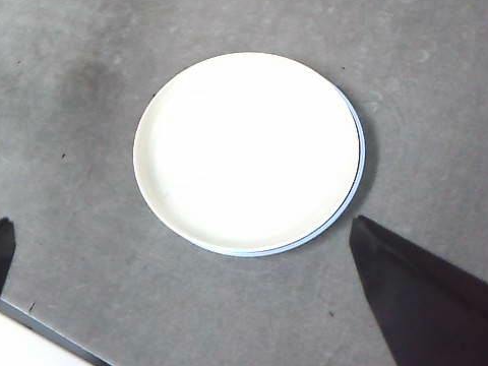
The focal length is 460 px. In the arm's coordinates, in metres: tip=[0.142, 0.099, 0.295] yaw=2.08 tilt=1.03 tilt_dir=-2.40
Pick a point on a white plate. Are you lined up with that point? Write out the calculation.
White plate: pixel (244, 148)
Spot straight below the gripper: below the picture
Offset right in the picture ≈ -0.034 m
Offset up in the picture ≈ 0.189 m
Picture right, in the arm's axes = (cos(yaw), sin(yaw)) = (cos(2.08), sin(2.08)) = (-0.487, 0.873)
Picture up, in the arm's axes = (-sin(yaw), cos(yaw)) = (-0.873, -0.487)
Move = offset right × picture right + offset up × picture up = -0.034 × (-0.487, 0.873) + 0.189 × (-0.873, -0.487) = (-0.148, -0.122) m
Target = tip + move = (0.142, 0.099) + (-0.148, -0.122) = (-0.006, -0.023) m
Distance to move = √((-0.148)² + (-0.122)²) = 0.192 m
Lined up (within 0.02 m)? 0.192 ≥ 0.02, so no
